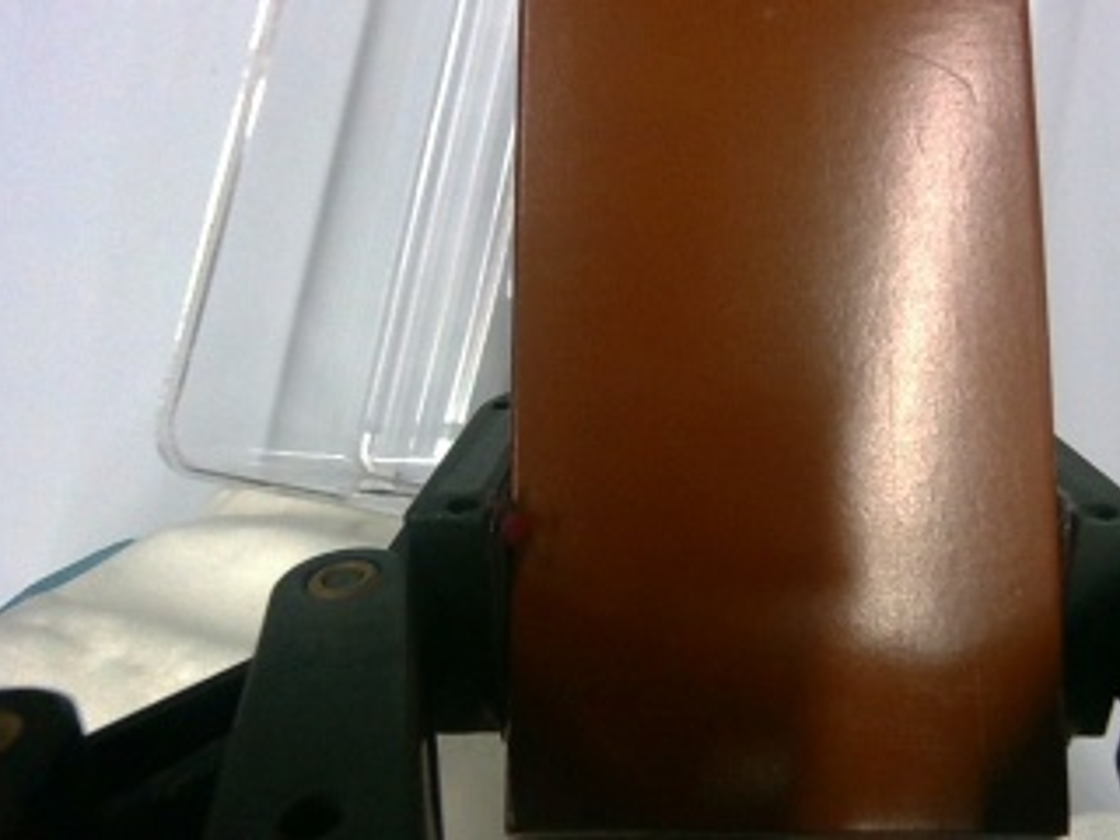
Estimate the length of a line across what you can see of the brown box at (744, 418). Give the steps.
Actual span: about 5.5 cm
Opposite edges: (516, 418), (1051, 418)
Span in the image = 1051 - 516 = 535 px
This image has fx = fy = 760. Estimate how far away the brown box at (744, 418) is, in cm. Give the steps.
Distance = focal length * actual span / span in the image = 760 * 5.5 / 535 = 7.8 cm
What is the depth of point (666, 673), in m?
0.077
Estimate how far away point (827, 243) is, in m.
0.079
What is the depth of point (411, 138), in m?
0.246
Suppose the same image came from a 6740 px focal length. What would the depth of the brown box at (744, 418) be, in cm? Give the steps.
Distance = focal length * actual span / span in the image = 6740 * 5.5 / 535 = 69.3 cm
